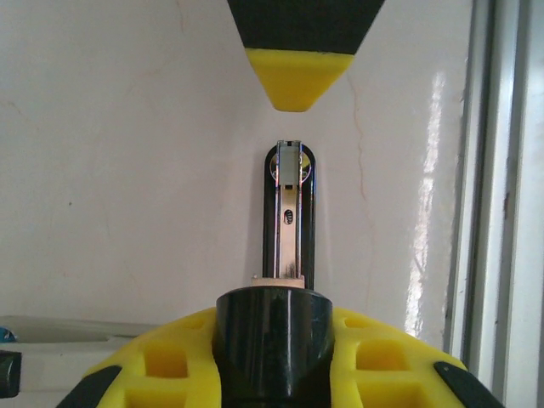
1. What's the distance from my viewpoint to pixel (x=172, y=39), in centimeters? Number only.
26.1
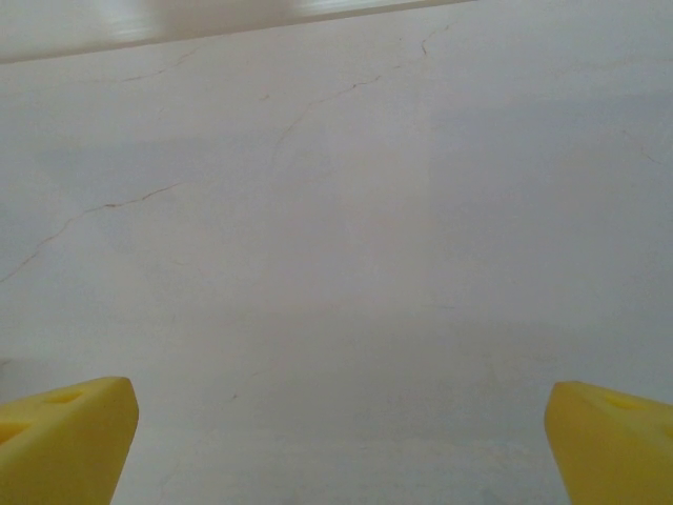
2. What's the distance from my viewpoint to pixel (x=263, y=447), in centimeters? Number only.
15.7
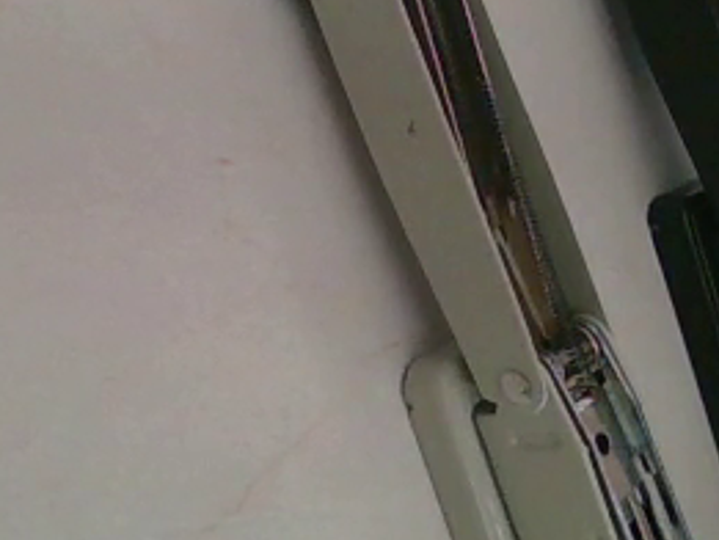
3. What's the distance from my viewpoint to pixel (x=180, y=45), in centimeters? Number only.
18.1
